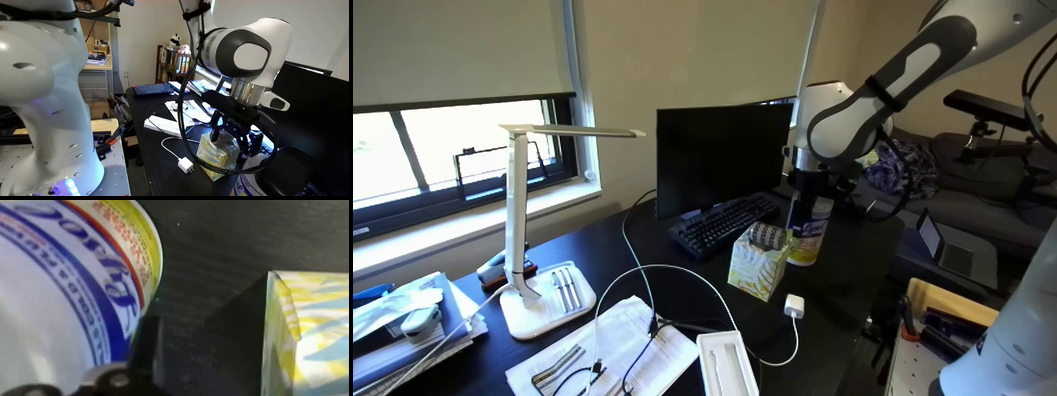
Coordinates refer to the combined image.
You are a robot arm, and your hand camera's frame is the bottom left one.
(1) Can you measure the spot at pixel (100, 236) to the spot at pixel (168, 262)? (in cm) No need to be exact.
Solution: About 12 cm, straight-line.
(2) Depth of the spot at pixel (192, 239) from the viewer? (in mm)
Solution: About 315 mm.
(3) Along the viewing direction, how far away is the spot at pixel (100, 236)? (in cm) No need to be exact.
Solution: 21 cm, roughly.
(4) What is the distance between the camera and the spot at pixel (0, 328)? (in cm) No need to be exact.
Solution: It's about 12 cm away.
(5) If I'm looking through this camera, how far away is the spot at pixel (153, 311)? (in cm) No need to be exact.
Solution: The depth is 33 cm.
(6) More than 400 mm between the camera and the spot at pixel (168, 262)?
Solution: No.
